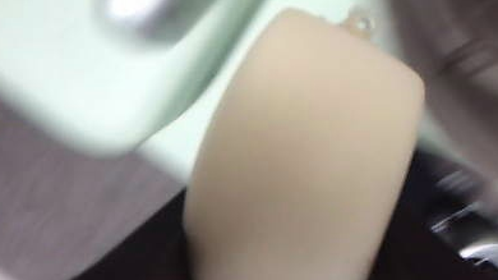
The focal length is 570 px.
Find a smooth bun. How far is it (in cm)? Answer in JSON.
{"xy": [300, 214], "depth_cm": 8.4}
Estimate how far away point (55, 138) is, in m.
0.316
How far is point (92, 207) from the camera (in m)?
0.321
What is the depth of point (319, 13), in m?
0.227
